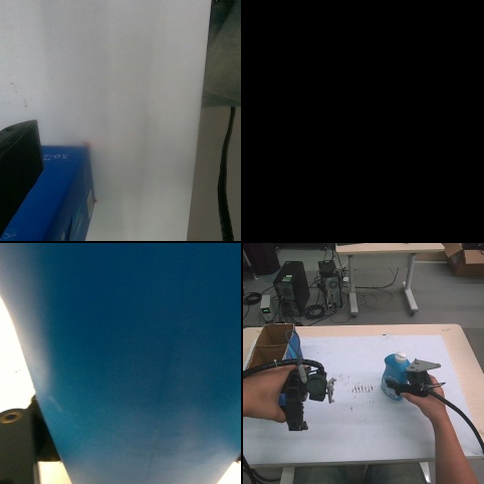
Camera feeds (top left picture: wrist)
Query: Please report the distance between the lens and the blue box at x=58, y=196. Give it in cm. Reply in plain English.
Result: From where the picture was taken, the blue box at x=58, y=196 is about 20.6 centimeters away.
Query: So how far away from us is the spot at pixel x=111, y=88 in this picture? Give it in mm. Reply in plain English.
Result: The range from the camera to the spot at pixel x=111, y=88 is 263 millimeters.
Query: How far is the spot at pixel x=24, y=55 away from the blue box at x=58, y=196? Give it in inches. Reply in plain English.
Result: The Euclidean distance from the spot at pixel x=24, y=55 to the blue box at x=58, y=196 measures 6.5 inches.
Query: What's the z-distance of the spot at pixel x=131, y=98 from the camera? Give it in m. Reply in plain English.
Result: The spot at pixel x=131, y=98 appears at a camera distance of 0.265 meters.
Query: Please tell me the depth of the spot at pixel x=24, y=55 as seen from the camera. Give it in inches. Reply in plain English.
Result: The z-distance from the camera to the spot at pixel x=24, y=55 is 10.2 inches.
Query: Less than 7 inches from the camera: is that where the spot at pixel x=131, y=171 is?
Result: No.
